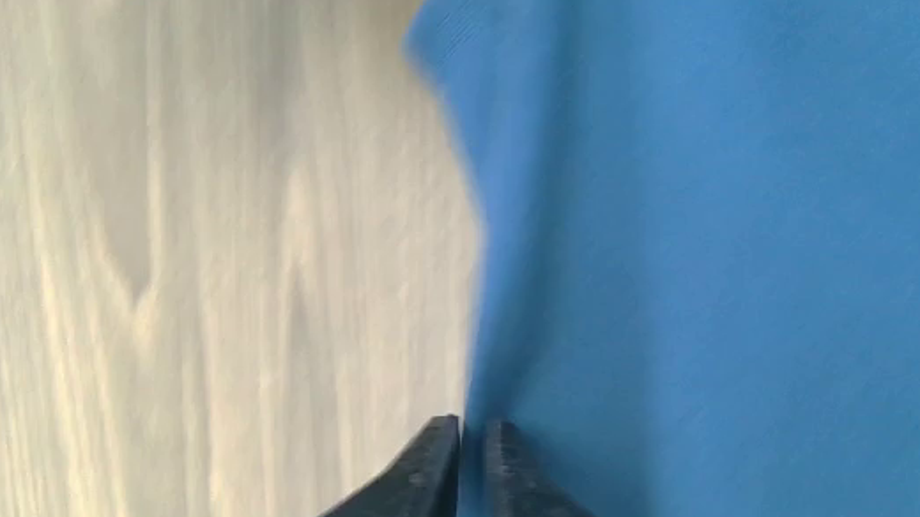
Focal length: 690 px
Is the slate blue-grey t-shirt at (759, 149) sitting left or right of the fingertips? right
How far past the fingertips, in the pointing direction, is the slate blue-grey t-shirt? about 48 millimeters
